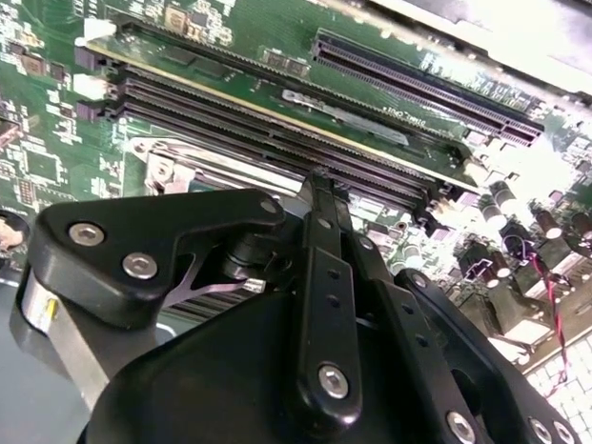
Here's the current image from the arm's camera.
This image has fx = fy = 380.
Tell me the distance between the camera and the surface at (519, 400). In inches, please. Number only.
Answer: 3.2
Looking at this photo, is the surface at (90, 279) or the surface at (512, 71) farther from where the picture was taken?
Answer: surface at (512, 71)
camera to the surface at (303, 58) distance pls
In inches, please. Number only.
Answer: 5.5
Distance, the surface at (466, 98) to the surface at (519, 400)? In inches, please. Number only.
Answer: 3.9
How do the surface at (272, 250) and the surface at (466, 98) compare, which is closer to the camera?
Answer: surface at (272, 250)
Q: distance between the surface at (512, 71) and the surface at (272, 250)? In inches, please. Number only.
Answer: 4.3
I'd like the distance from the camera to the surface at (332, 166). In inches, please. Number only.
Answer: 6.5
